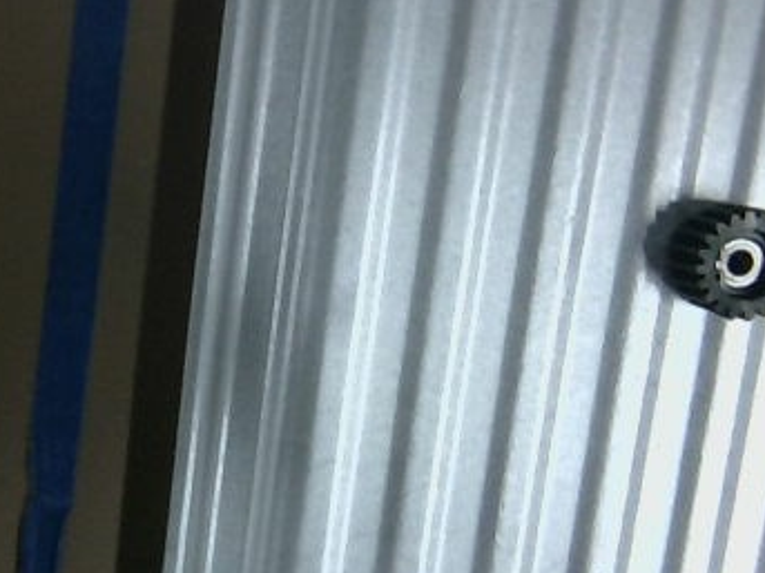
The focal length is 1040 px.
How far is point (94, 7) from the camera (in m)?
0.194
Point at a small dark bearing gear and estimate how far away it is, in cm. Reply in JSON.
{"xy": [728, 255], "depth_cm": 19.7}
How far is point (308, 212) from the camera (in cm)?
20.0
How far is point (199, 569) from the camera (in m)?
0.207
